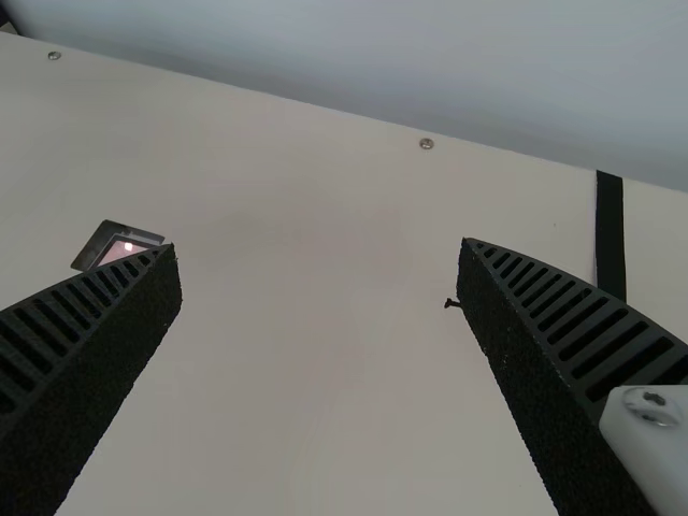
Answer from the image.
Work out whether point [659, 187] or point [295, 392] is the more distant one.
A. point [295, 392]
B. point [659, 187]
B

What's nearer the camera in this picture, point [277, 305] or point [297, 135]?
A. point [277, 305]
B. point [297, 135]
A

Say how far point [12, 102] is from point [632, 400].
A. 33.0 centimeters
B. 58.6 centimeters
B

Estimate, in the real 3D scene, the distance from point [297, 135] to point [277, 305].
A. 40.5 centimeters
B. 18.7 centimeters
C. 87.7 centimeters
B

which one closer to camera, point [124, 165] or point [632, 400]?
A. point [124, 165]
B. point [632, 400]
B

